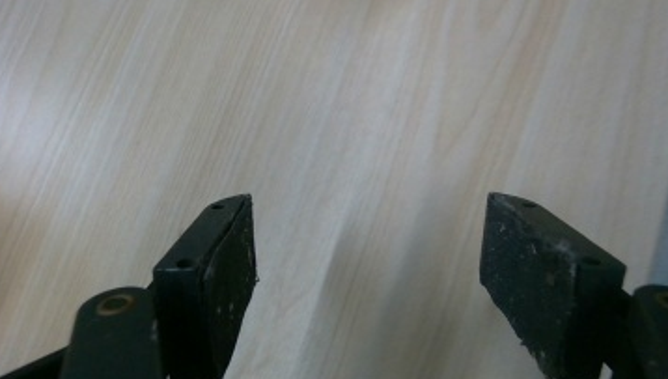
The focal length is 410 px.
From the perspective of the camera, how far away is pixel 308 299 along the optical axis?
5.37 inches

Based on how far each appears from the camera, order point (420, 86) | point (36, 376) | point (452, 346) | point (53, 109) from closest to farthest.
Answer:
point (36, 376)
point (452, 346)
point (420, 86)
point (53, 109)

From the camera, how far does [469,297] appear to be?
126 mm

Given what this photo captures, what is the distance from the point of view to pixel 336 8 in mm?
162

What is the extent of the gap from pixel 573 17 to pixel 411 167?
0.08 meters

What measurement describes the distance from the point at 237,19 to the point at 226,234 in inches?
4.85

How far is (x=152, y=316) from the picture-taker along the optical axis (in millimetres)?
63

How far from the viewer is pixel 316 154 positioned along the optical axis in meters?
0.15

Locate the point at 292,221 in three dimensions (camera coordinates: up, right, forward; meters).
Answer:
(-0.011, -0.015, 0.145)

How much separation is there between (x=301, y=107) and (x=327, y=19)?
3.8 cm

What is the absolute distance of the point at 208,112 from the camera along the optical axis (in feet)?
0.54

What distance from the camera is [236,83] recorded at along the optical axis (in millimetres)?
164

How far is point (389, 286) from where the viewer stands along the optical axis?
0.433ft

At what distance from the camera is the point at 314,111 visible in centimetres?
15.3

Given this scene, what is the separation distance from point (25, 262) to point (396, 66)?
6.63 inches

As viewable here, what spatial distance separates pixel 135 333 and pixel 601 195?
13.2 centimetres

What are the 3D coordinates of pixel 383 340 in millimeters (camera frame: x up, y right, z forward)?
(-48, 16, 128)

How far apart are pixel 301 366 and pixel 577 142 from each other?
116 millimetres

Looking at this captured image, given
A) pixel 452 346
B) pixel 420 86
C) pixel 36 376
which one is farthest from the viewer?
pixel 420 86

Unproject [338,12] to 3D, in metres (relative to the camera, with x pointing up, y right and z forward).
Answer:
(0.071, 0.002, 0.162)

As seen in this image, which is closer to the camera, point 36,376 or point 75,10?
point 36,376

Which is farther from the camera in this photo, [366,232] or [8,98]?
[8,98]

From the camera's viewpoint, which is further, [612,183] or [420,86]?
[420,86]
